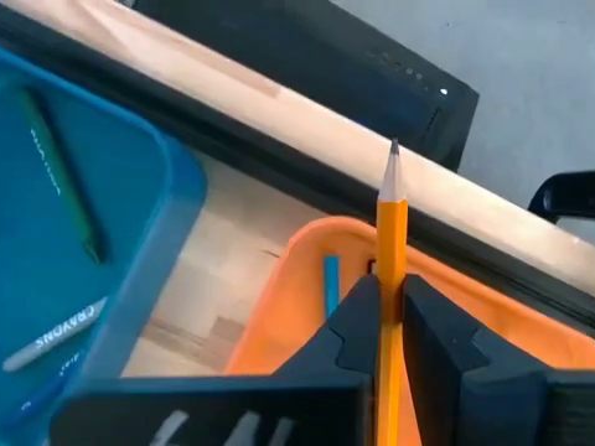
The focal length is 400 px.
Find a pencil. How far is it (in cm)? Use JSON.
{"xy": [391, 206], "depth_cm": 9.6}
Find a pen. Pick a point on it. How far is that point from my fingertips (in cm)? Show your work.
Where the fingertips would meet: pixel (394, 293), depth ≈ 10.9 cm
Pen: pixel (46, 146), depth ≈ 18.5 cm
Ahead = object depth − fingertip depth = 18.5 − 10.9 = 7.6 cm
Right of the fingertips ≈ -15.5 cm
Down from the fingertips ≈ -5.5 cm
Distance = √(ahead² + right² + down²) = √(7.6² + (-15.5)² + (-5.5)²) = 18.1 cm
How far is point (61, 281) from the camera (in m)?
0.192
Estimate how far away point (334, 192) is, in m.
0.181
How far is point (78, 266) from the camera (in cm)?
19.2
